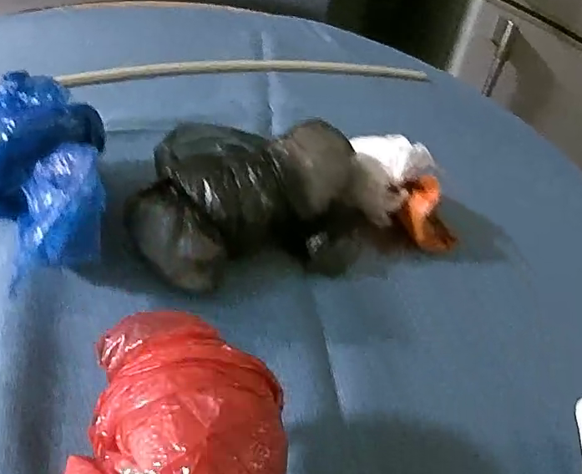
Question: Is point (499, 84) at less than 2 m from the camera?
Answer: Yes.

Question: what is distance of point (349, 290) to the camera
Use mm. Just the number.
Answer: 246

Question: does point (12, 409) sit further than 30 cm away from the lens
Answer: No.

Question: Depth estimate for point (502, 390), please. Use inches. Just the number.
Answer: 8.9

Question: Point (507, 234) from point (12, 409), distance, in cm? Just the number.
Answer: 32.1

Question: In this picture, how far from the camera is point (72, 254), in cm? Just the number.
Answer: 18.1

